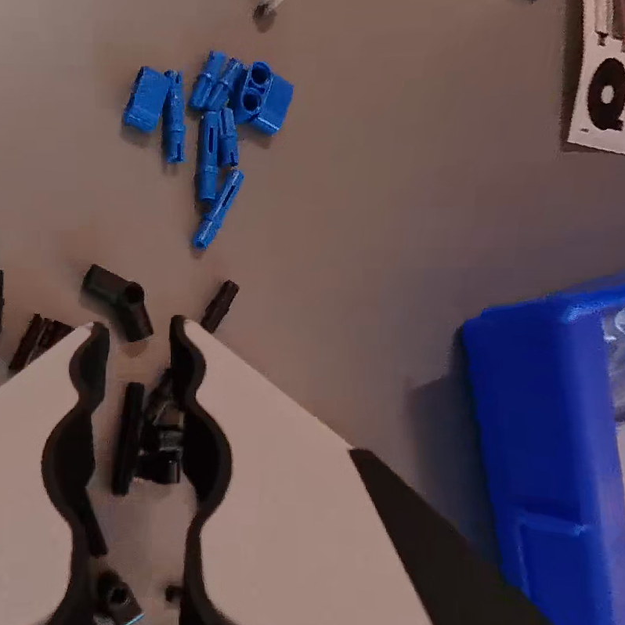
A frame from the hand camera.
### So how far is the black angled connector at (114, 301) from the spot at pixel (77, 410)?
7.1 centimeters

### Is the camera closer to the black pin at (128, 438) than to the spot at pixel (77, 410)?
no

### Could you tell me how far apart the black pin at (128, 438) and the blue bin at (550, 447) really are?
12.1 centimeters

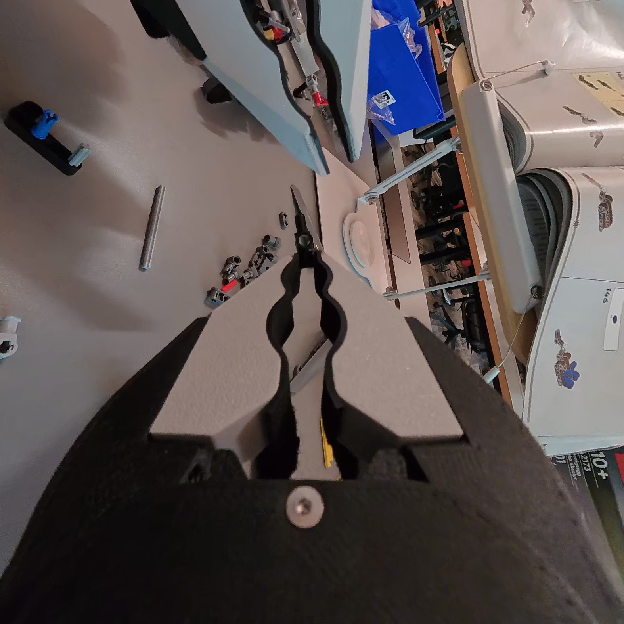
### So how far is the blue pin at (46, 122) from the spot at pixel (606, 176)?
37.1 centimeters

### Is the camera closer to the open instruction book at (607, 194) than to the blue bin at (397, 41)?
yes

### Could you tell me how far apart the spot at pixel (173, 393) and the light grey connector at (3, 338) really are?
10.1 centimeters

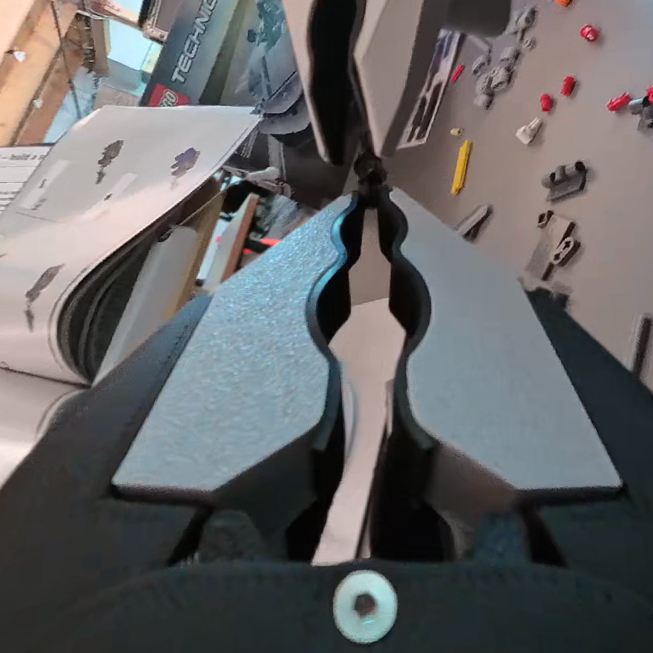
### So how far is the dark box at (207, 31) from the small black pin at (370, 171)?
56.1 centimeters

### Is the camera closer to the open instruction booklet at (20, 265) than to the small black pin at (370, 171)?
no

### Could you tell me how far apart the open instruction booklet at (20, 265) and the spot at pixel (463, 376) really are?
36.8 centimeters

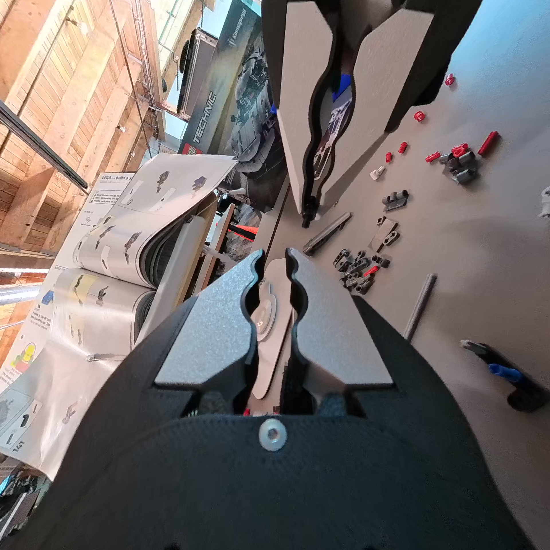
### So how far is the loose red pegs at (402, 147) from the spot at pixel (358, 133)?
15.9 centimeters

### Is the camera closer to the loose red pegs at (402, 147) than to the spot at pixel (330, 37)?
no

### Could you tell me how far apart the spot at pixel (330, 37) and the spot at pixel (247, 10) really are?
65.0 centimeters

